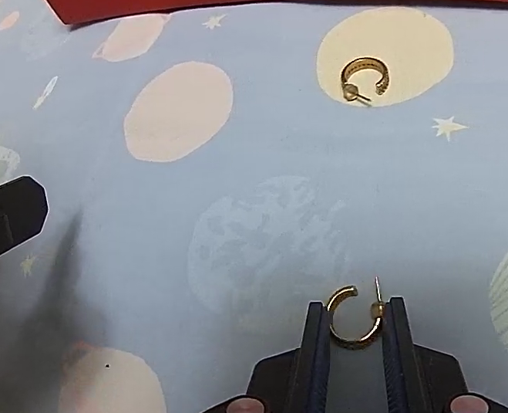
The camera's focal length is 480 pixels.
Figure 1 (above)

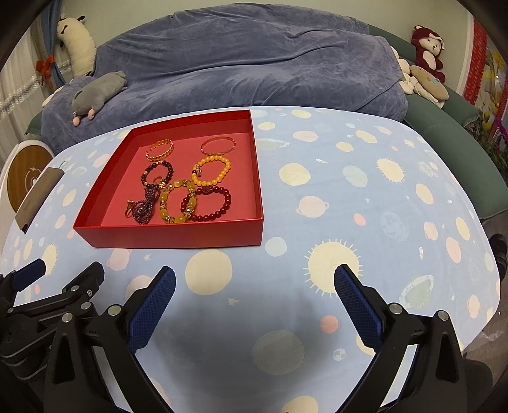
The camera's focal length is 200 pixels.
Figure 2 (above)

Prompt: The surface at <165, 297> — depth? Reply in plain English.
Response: The depth is 8.7 cm.

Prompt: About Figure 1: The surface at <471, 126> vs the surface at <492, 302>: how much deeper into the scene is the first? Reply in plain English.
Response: Close to 2.6 cm.

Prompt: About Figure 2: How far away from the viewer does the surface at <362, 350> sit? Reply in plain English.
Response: About 14.0 cm from the camera.

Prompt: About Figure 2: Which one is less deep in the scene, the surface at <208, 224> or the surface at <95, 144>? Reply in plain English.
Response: The surface at <208, 224> is nearer.

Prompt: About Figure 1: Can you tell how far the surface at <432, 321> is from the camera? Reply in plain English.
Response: Looks like 12.1 cm.

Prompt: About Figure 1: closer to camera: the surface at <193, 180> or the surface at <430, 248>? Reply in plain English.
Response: Pretty sure it's the surface at <430, 248>.

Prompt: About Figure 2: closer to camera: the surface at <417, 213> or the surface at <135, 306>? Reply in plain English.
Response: The closer one is the surface at <135, 306>.

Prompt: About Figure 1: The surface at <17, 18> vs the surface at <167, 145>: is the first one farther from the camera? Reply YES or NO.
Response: YES.

